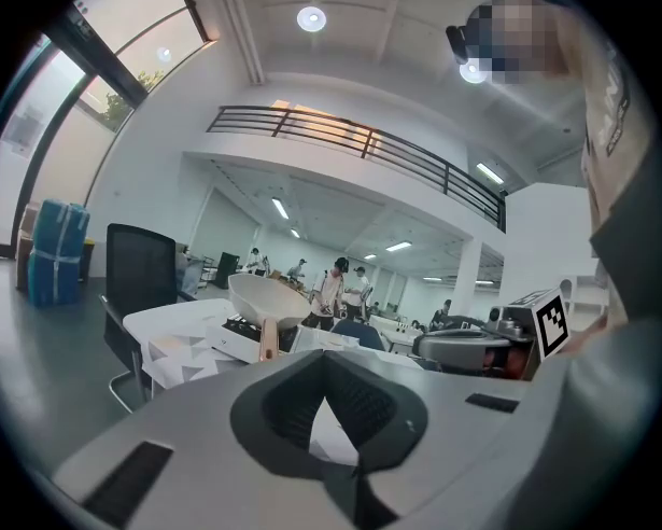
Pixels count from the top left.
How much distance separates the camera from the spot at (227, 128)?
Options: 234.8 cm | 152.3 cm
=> 234.8 cm
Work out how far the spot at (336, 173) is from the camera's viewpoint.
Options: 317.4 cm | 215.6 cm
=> 215.6 cm
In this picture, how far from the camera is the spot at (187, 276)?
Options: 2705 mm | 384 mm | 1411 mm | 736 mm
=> 2705 mm
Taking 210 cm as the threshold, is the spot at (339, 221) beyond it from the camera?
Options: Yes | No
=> Yes
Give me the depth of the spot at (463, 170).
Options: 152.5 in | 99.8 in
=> 99.8 in
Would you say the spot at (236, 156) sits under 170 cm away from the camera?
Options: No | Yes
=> No
